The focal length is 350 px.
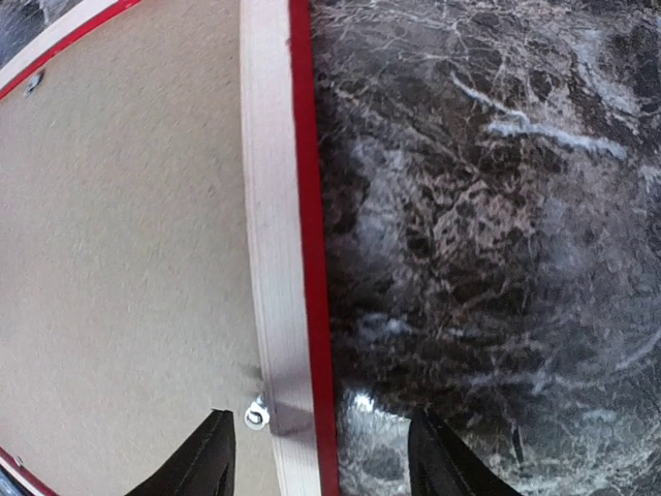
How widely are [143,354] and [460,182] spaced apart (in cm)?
14.0

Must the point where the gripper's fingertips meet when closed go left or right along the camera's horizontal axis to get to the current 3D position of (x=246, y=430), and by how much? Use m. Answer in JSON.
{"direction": "left", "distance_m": 0.030}

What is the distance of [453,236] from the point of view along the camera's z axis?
9.9 cm

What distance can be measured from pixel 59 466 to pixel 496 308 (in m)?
0.31

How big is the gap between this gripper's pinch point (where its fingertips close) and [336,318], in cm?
3.5

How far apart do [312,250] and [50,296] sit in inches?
6.17

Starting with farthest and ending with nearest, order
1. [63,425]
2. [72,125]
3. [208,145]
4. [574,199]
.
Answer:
[63,425] > [72,125] > [208,145] > [574,199]

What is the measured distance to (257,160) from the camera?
0.323 feet

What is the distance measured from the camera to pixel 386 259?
105 mm

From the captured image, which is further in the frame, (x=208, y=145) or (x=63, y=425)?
(x=63, y=425)

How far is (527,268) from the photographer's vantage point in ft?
0.30

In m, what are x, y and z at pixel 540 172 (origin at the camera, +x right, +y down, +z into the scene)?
(0.065, -0.023, 0.089)

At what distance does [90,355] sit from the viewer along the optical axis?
0.15 meters

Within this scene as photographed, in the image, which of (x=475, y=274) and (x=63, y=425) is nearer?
(x=475, y=274)

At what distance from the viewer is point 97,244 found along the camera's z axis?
136 mm

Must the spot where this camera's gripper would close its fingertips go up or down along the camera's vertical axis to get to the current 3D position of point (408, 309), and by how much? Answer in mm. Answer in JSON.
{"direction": "up", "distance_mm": 33}

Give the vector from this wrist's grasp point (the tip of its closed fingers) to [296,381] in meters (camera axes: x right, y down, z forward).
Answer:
(-0.008, -0.011, 0.010)

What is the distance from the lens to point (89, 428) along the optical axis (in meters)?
0.16

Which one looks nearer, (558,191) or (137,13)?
(558,191)

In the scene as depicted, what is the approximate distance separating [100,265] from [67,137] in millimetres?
67

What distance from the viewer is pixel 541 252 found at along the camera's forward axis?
9.1 centimetres

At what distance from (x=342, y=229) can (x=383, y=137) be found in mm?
31

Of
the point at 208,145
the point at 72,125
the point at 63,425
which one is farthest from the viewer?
the point at 63,425

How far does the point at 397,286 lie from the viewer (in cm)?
10.5

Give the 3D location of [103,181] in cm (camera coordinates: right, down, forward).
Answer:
(-9.4, -2.9, 13.2)

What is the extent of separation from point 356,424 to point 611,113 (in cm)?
13.5

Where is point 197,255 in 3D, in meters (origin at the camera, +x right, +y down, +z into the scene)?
(-0.044, 0.002, 0.121)
